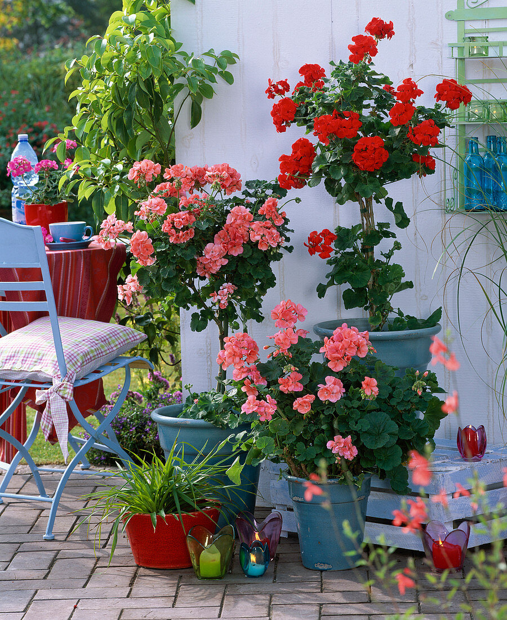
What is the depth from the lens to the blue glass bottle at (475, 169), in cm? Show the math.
Opposite edges: (473, 137), (474, 210)
Actual size across the line of sight: about 27.0 cm
Size in the image = sqrt((474 - 473)^2 + (210 - 137)^2) = 73 px
Focal length: about 1490 px
Depth = focal length * actual size / size in the image = 1490 * 27.0 / 73 = 551.1 cm
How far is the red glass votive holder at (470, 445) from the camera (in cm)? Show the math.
Opposite edges: (470, 424), (470, 461)
Actual size across the line of sight: about 12.6 cm
Size in the image = 461 - 424 = 37 px
Depth = focal length * actual size / size in the image = 1490 * 12.6 / 37 = 507.4 cm
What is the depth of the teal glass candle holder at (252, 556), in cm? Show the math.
Opposite edges: (254, 540), (254, 577)
Actual size across the line of sight: about 11.6 cm
Size in the image = 577 - 540 = 37 px
Depth = focal length * actual size / size in the image = 1490 * 11.6 / 37 = 467.1 cm
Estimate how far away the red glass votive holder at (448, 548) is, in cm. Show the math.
Opposite edges: (439, 521), (439, 570)
Actual size across the line of sight: about 15.2 cm
Size in the image = 570 - 521 = 49 px
Depth = focal length * actual size / size in the image = 1490 * 15.2 / 49 = 462.2 cm
